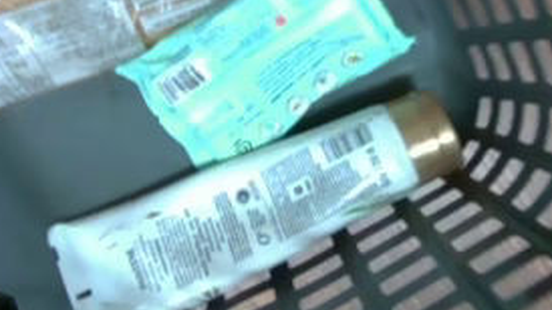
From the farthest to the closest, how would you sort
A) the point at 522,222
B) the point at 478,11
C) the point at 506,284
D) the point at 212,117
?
1. the point at 212,117
2. the point at 478,11
3. the point at 522,222
4. the point at 506,284

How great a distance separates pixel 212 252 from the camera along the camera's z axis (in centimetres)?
33.8

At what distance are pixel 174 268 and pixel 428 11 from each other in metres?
0.20

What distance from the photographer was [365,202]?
0.33 metres

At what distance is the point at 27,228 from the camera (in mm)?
369

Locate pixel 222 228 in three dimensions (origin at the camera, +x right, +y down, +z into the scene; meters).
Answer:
(-0.025, 0.036, 0.339)

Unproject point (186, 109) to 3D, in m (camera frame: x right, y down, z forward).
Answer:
(-0.044, -0.023, 0.337)

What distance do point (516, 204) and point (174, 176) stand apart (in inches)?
7.22

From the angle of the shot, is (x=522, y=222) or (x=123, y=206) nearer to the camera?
(x=522, y=222)

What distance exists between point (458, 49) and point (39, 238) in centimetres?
24.8

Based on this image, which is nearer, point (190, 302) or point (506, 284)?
point (506, 284)

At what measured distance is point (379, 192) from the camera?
1.068 ft

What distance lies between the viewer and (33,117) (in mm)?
359

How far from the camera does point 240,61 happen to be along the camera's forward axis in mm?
328

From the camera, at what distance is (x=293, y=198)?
0.33 metres

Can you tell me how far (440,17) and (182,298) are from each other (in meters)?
0.20

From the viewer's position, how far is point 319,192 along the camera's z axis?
0.33m

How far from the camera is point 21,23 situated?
12.52 inches

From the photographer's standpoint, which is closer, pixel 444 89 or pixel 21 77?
pixel 21 77

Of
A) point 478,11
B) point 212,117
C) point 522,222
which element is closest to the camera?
point 522,222

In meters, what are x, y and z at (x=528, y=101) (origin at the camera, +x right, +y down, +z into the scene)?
(0.120, -0.025, 0.297)

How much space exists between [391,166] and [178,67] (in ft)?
0.38
